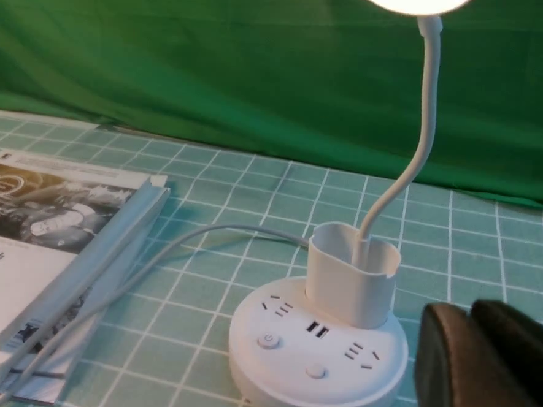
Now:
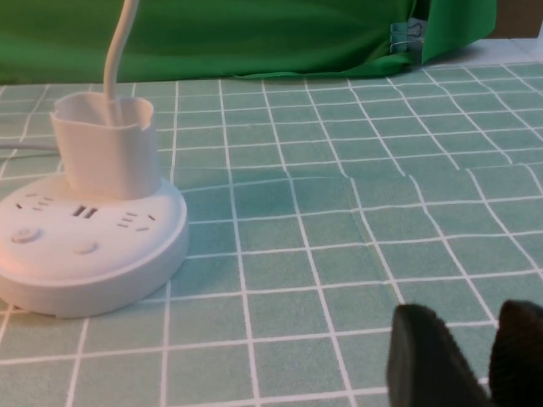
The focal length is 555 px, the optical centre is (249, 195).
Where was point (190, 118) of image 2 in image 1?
[416, 230]
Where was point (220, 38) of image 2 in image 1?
[462, 152]
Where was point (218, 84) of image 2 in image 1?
[450, 195]
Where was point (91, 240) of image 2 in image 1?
[322, 365]
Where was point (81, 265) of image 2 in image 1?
[311, 389]
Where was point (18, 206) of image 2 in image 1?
[264, 306]
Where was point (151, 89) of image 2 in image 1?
[382, 186]
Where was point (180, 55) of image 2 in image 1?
hidden
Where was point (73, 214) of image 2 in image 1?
[307, 328]
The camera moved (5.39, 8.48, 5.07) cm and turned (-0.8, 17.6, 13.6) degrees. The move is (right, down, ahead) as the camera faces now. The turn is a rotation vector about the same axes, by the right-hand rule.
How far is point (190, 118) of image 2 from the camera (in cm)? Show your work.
Same point in image 1: (416, 230)
Lens distortion: small
Corrected for the turn = (416, 230) rotated by (0.8, -17.6, -13.6) degrees = (245, 202)
Parallax in y = 202 - 118 = 84 px
Pixels from centre = 202 - 195 = 7 px
Depth = (focal length * move down - pixels from centre * move ahead) / parallax = (555 * 8.48 - 7 * 5.07) / 84 = (4706.4 - 35.49) / 84 = 4670.91 / 84 = 55.6 cm
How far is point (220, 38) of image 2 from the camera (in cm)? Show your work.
Same point in image 1: (462, 152)
Lens distortion: small
Corrected for the turn = (462, 152) rotated by (0.8, -17.6, -13.6) degrees = (268, 121)
Parallax in y = 121 - 38 = 83 px
Pixels from centre = 121 - 195 = -74 px
Depth = (focal length * move down - pixels from centre * move ahead) / parallax = (555 * 8.48 - (-74) * 5.07) / 83 = (4706.4 - (-375.18)) / 83 = 5081.58 / 83 = 61.2 cm
